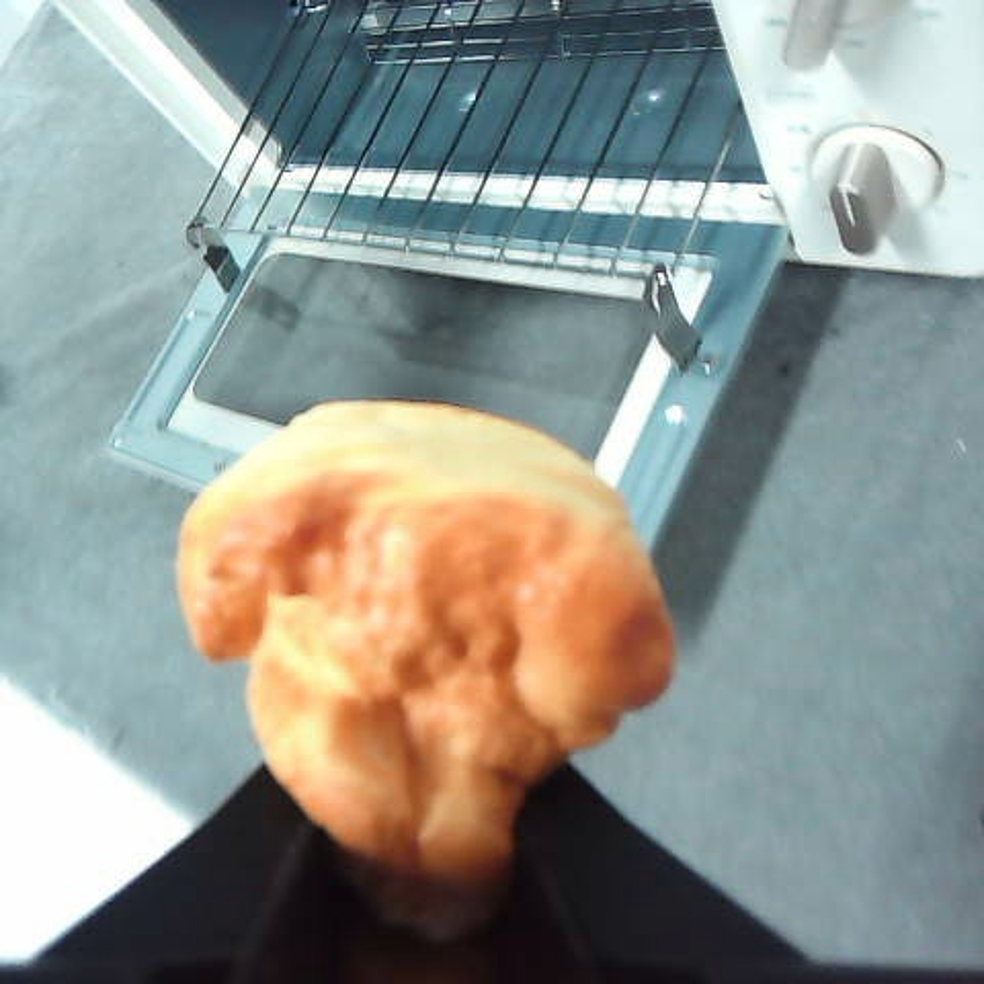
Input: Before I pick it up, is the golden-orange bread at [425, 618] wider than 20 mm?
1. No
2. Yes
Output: 2.
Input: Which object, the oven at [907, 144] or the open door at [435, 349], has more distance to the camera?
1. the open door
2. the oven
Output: 1.
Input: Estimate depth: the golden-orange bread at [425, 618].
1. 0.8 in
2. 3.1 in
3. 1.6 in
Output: 2.
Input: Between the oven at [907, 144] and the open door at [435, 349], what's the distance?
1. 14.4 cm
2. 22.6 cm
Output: 2.
